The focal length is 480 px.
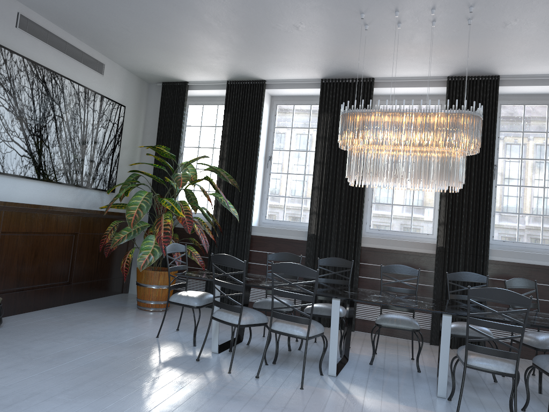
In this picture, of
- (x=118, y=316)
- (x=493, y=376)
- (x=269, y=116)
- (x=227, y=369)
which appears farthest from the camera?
(x=269, y=116)

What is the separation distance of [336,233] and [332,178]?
731mm

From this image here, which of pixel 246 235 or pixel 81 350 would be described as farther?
pixel 246 235

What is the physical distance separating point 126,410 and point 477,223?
4.45 m

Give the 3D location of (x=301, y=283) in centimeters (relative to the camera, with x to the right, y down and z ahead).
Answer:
(21, 77, 378)

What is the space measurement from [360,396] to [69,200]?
424cm

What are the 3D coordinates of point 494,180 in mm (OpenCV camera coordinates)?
(2789, -81, 6034)

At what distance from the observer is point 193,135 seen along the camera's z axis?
7655 millimetres

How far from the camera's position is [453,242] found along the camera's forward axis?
574 cm

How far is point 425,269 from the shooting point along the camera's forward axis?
5.89 m

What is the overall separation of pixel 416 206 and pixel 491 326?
3.14 meters

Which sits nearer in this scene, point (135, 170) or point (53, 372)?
point (53, 372)

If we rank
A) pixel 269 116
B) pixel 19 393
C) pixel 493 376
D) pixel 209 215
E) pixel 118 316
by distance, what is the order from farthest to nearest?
pixel 269 116, pixel 209 215, pixel 118 316, pixel 493 376, pixel 19 393

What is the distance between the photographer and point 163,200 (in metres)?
5.84

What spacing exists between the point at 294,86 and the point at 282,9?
87.0 inches

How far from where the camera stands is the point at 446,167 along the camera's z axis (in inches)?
161

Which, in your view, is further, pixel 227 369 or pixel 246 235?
pixel 246 235

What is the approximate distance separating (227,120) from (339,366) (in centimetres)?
395

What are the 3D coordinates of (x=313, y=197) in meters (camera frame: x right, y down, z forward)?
(0.52, 0.14, 6.42)

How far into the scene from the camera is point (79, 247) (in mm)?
6170

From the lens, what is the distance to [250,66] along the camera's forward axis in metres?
6.30

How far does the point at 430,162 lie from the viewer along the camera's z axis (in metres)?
4.13

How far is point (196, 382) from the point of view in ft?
11.8
